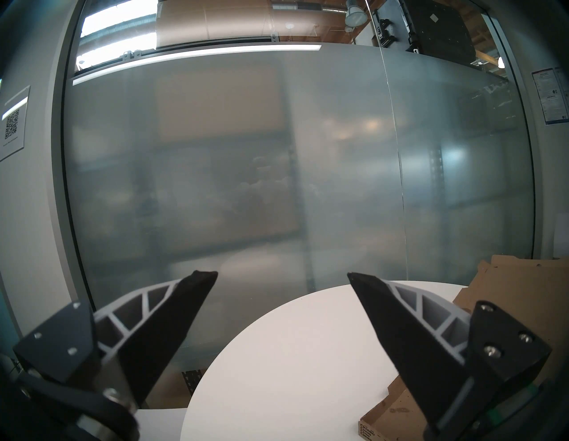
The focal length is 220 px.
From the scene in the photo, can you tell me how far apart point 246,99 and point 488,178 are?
1352 millimetres

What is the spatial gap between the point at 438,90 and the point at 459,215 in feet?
2.13

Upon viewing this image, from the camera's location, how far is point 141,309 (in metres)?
0.07

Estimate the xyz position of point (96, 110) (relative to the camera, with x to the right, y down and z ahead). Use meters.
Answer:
(-0.722, -0.420, 0.692)

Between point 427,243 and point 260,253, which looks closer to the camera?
point 260,253

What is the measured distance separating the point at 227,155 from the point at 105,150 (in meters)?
0.47

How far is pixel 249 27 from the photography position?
32.08 inches

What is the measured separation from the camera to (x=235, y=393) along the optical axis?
40.2 cm

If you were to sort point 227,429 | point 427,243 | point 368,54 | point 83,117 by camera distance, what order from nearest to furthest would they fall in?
1. point 227,429
2. point 83,117
3. point 368,54
4. point 427,243

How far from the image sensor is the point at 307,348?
52.2cm

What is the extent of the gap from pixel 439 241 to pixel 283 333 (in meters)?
0.91

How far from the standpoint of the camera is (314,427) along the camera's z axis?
30.9 centimetres

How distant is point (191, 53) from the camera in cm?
74.2

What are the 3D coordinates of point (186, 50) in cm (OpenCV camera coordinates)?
(-37.9, -66.1, 74.0)

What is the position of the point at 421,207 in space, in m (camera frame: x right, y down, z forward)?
(0.656, -0.056, 0.970)

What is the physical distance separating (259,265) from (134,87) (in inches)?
33.64

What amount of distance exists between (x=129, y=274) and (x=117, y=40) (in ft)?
3.29

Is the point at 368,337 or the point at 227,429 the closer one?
the point at 227,429

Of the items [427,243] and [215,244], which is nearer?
[215,244]

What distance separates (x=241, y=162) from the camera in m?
0.82

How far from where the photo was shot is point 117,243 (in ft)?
2.49

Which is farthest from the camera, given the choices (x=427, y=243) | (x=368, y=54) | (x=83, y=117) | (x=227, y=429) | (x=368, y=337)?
(x=427, y=243)

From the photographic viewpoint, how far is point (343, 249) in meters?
0.92
